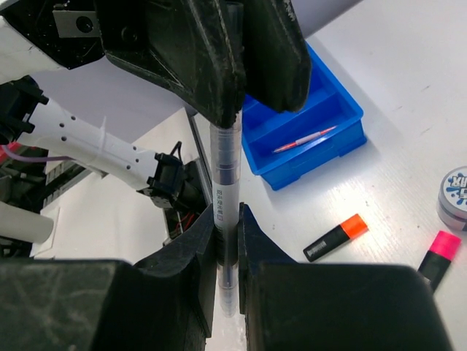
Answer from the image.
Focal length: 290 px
Question: Relative to my fingertips, how far to the side is the orange-capped highlighter near [349, 229]?
Answer: Best guess: 173 mm to the right.

Question: Relative to my fingertips, how far to the side is the pink-capped highlighter near [440, 255]?
Answer: Best guess: 266 mm to the right.

Question: How far past the fingertips, in the pointing direction, is the orange-capped highlighter near [349, 229]?
Answer: Looks like 136 mm.

